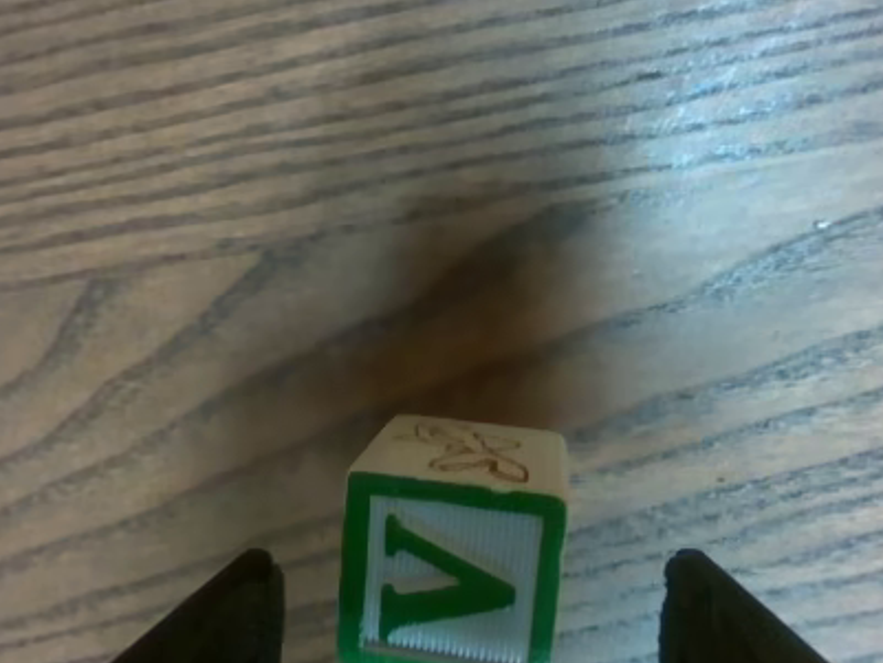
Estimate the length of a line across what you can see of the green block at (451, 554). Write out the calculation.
True size ≈ 2.9 cm
Edge pixels: (344, 544), (561, 566)
Apparent size = √((561 − 344)² + (566 − 544)²) = 218 px
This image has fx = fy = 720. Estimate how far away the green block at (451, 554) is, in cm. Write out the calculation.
Distance = focal length × true size / apparent size = 720 × 2.9 / 218 = 9.6 cm
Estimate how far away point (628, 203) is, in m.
0.114
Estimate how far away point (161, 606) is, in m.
0.136
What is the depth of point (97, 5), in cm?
12.1
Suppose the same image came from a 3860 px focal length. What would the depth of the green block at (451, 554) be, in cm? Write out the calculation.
Distance = focal length × true size / apparent size = 3860 × 2.9 / 218 = 51.3 cm
